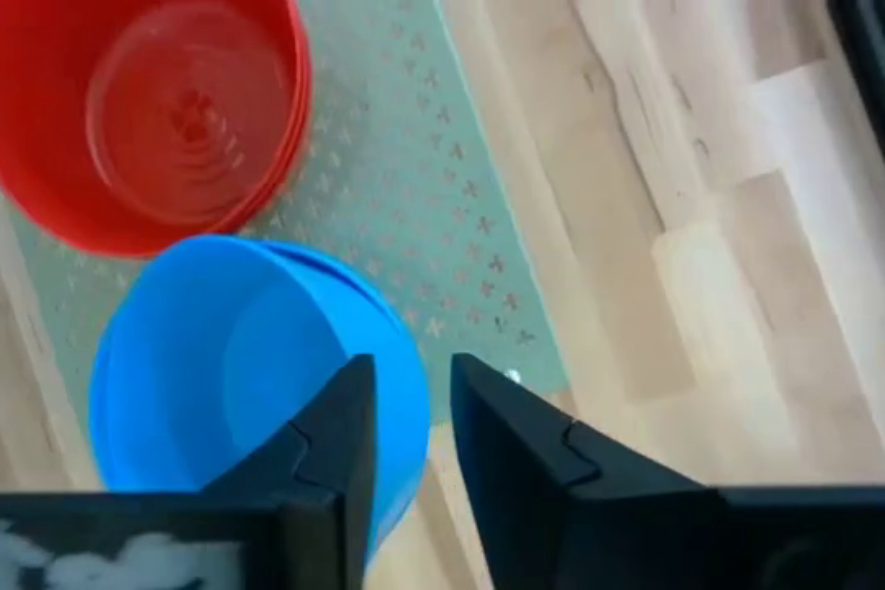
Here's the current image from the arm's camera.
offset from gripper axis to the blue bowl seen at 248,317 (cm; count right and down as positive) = (-5.9, 2.6)
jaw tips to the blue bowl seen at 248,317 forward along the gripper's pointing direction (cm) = 9.5
